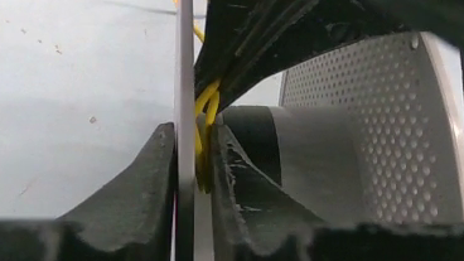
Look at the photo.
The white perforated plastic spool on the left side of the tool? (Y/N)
N

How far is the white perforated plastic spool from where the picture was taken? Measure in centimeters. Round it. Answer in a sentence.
Relative to the camera, the white perforated plastic spool sits at a depth of 14 centimetres.

